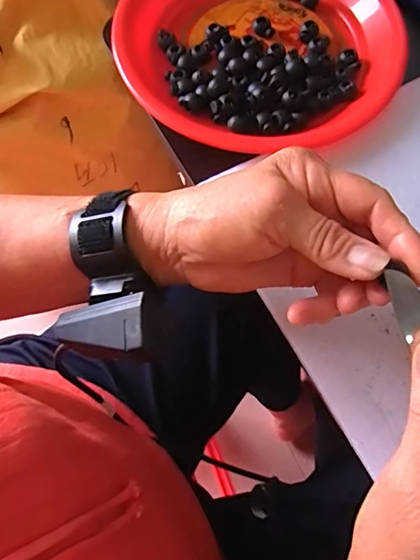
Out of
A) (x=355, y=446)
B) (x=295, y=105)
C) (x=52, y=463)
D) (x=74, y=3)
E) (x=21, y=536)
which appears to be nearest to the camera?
(x=21, y=536)

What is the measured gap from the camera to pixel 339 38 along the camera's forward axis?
0.383 m

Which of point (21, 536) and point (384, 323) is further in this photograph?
point (384, 323)

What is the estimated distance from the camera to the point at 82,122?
813 mm

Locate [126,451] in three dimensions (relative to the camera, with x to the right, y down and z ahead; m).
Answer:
(-0.053, 0.110, 0.324)

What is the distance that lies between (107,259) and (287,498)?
35.5 cm

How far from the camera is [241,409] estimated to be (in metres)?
0.969

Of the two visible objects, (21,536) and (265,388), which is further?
(265,388)

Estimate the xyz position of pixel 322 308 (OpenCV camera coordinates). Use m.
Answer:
(0.061, 0.015, 0.256)

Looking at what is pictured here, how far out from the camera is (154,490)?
0.326 metres

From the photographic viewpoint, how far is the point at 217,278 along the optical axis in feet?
0.868

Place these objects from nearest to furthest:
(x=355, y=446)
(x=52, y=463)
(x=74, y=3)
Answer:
(x=52, y=463), (x=355, y=446), (x=74, y=3)

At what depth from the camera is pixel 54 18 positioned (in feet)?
2.427

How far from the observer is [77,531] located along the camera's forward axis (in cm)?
23.1

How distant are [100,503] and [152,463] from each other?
0.106m

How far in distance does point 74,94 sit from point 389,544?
754 mm

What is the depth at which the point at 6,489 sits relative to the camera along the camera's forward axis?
211 millimetres

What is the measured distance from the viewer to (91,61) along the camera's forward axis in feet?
2.410

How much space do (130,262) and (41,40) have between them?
646 millimetres

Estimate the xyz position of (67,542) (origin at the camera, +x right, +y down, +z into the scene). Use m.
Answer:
(-0.062, 0.113, 0.223)

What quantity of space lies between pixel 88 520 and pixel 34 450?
4.4cm

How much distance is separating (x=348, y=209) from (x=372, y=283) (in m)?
0.040
